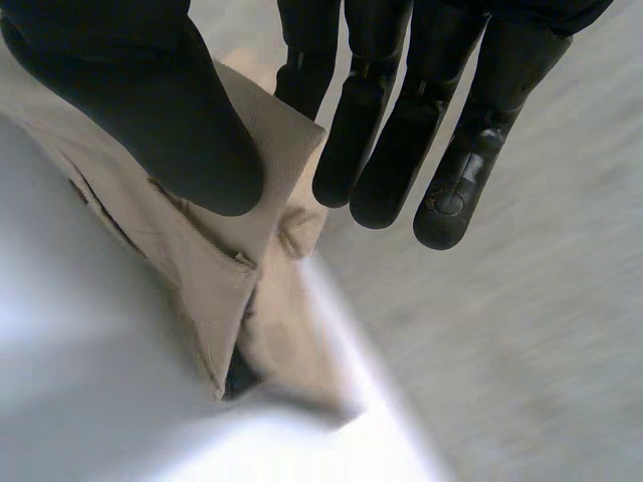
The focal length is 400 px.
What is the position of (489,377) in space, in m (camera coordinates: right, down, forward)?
(0.227, 0.184, 0.520)

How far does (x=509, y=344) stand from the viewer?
513mm

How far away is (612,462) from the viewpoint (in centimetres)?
46.2

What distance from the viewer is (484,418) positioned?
51.8 centimetres

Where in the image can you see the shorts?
(212, 272)

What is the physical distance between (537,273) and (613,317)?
9.5cm

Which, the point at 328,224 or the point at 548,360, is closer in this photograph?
the point at 548,360

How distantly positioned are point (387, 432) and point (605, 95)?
49.3cm

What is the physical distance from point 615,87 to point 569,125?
0.211 feet

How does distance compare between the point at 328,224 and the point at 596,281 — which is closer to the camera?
the point at 596,281

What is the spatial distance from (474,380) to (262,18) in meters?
0.692

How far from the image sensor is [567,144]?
0.504 meters

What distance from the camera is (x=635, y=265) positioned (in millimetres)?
466

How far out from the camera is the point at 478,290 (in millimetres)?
534

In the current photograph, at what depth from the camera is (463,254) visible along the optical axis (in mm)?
545

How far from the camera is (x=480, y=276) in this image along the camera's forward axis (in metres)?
0.534

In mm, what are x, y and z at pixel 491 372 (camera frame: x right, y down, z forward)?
(229, 177, 519)
